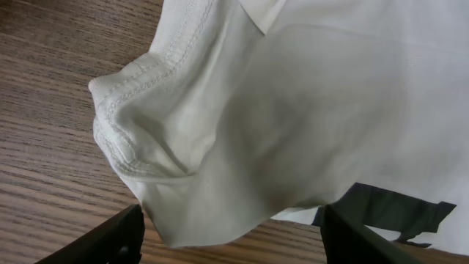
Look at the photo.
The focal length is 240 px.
Is the white cloth at (250, 119) within 40 mm of the gripper's line of approach? (yes/no)
Answer:
yes
What's the along-axis gap between the gripper tips and the white cloth at (250, 119)?
Answer:
approximately 37 mm
